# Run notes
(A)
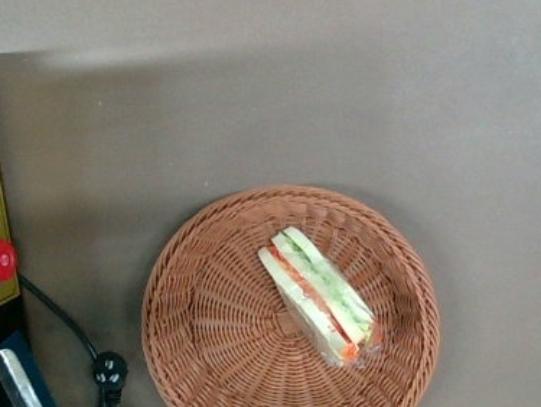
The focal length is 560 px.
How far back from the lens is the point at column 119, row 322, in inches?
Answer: ~24.6 inches
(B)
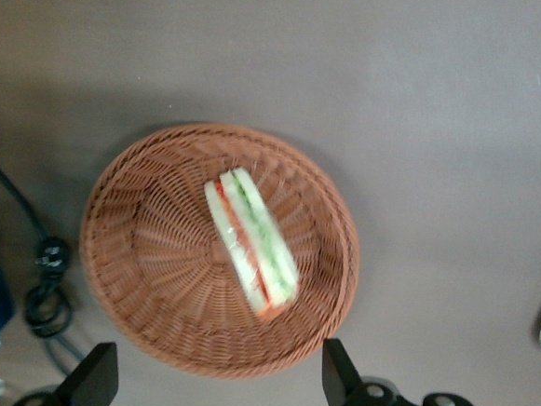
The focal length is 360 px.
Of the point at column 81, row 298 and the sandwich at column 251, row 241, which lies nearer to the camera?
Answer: the sandwich at column 251, row 241
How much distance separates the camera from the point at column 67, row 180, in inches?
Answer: ~16.5 inches
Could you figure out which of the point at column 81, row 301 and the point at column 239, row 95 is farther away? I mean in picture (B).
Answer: the point at column 81, row 301
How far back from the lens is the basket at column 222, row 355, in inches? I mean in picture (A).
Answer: ~23.7 inches
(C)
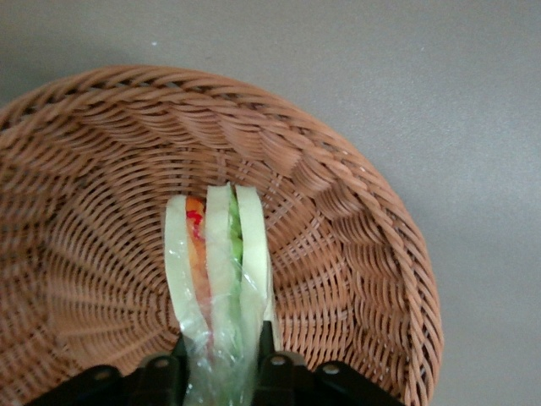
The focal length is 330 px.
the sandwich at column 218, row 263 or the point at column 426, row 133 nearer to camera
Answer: the sandwich at column 218, row 263
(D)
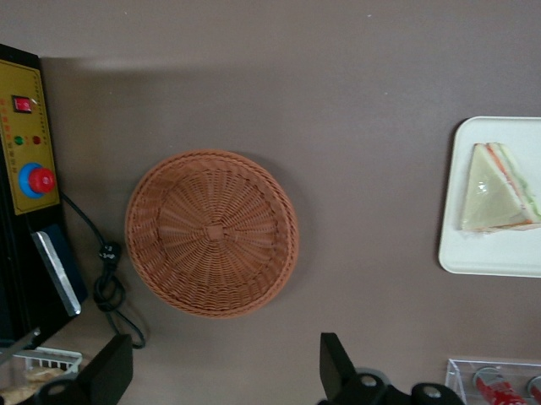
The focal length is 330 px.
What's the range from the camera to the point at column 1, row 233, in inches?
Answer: ~19.2 inches
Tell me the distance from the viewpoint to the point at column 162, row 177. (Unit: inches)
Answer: ~21.6 inches
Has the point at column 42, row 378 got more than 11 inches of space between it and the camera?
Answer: yes
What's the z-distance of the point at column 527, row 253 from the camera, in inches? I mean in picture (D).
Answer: ~21.9 inches
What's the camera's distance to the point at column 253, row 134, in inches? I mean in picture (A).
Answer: ~22.9 inches
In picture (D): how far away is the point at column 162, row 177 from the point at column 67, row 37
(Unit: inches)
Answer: ~11.3 inches
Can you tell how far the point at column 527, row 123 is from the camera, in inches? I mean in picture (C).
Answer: ~7.5 inches
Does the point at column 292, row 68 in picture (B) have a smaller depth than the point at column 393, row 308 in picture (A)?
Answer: yes
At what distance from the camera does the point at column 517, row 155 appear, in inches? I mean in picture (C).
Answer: ~7.7 inches
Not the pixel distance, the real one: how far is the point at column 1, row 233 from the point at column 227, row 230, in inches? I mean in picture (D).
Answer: ~13.3 inches
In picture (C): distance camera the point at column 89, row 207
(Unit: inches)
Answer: ~8.2 inches
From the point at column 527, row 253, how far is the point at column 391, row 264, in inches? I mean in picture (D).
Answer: ~8.9 inches
